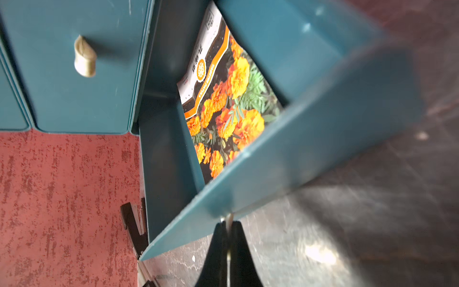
proximity winner the drawer at <75, 104> vs the pale handle at <85, 54>: the pale handle
